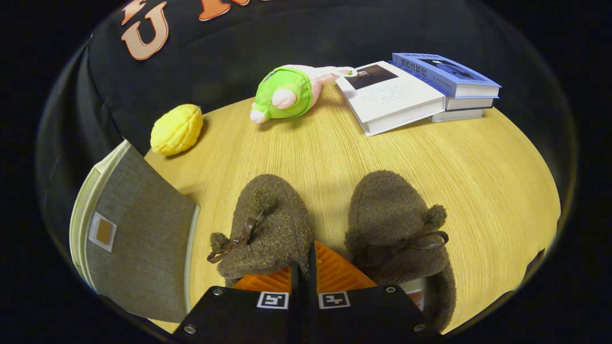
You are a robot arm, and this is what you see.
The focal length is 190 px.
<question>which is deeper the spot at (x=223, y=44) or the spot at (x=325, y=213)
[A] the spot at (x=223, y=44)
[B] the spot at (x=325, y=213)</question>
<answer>[A] the spot at (x=223, y=44)</answer>
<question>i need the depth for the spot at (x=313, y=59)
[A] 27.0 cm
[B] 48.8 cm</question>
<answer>[B] 48.8 cm</answer>
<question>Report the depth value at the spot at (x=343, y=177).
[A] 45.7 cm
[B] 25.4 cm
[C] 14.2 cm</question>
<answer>[B] 25.4 cm</answer>
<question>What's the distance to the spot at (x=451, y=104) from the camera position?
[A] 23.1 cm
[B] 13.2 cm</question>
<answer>[A] 23.1 cm</answer>
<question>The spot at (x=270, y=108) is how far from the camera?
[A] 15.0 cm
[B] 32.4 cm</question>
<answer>[B] 32.4 cm</answer>
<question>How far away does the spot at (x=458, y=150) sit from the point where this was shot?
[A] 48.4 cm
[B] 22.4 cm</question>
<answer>[B] 22.4 cm</answer>
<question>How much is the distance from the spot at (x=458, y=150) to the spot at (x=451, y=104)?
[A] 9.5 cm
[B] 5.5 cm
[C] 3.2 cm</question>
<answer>[A] 9.5 cm</answer>
